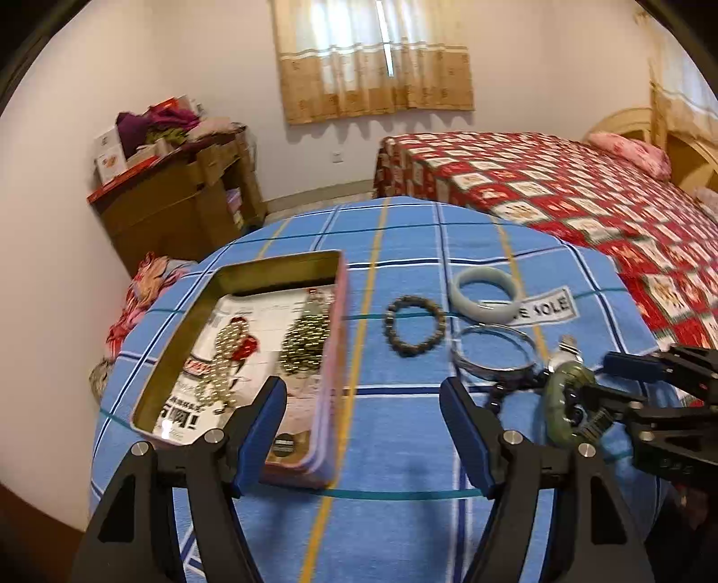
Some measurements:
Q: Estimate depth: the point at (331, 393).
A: 16.1 centimetres.
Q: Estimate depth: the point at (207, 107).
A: 142.2 centimetres.
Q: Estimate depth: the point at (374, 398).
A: 18.9 centimetres.
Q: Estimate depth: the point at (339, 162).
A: 200.0 centimetres.
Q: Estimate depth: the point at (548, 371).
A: 16.8 centimetres.
